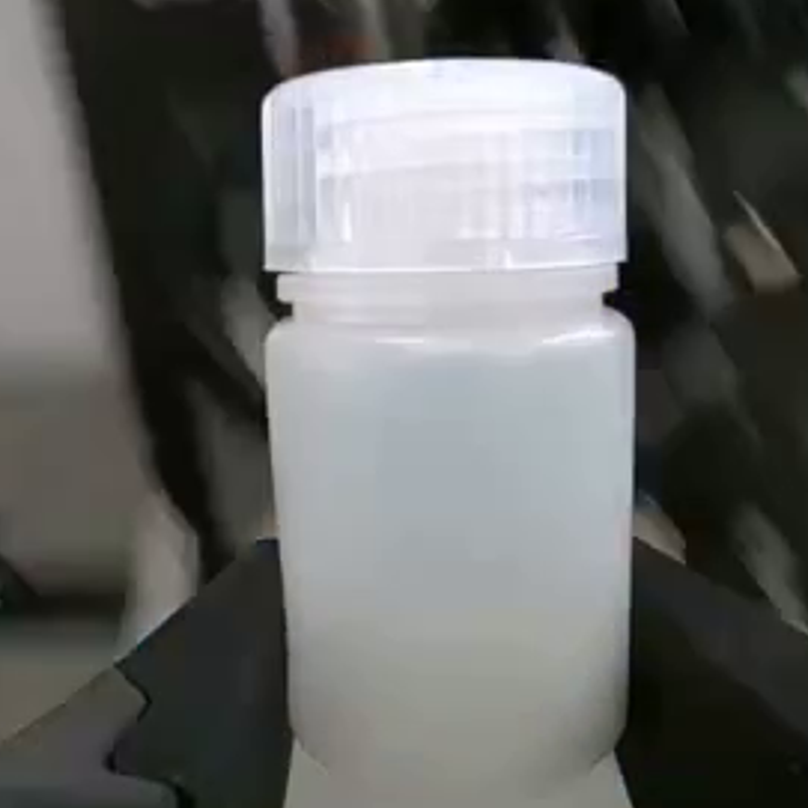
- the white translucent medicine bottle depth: 7.5 centimeters
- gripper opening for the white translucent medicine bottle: 3.0 centimeters
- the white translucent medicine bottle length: 6.1 centimeters
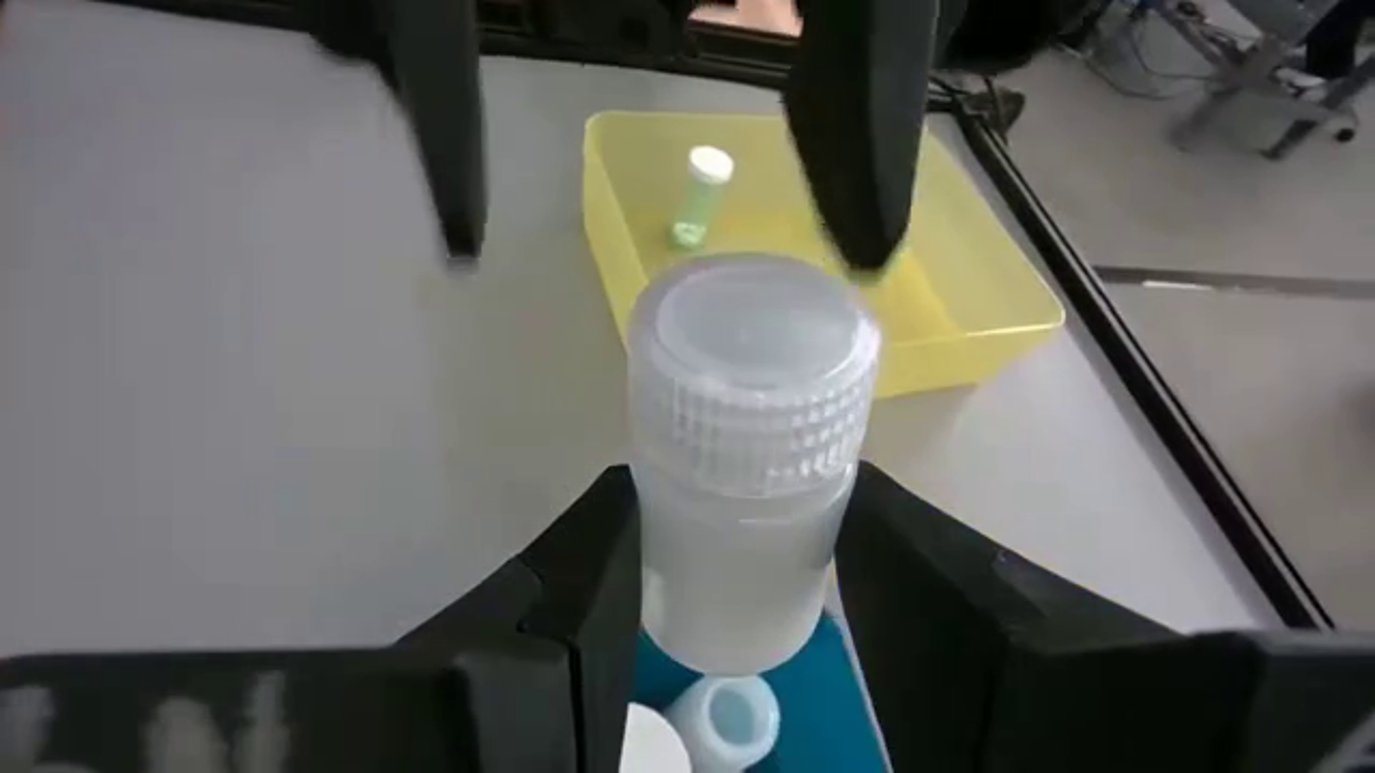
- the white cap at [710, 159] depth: 40.9 centimeters
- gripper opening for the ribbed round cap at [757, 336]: 2.9 centimeters
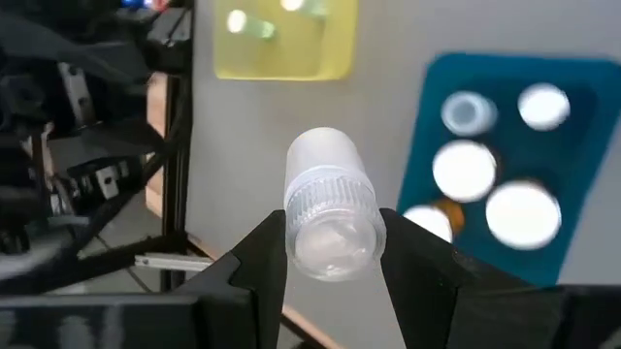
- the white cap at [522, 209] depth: 22.6 centimeters
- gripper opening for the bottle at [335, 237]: 2.8 centimeters
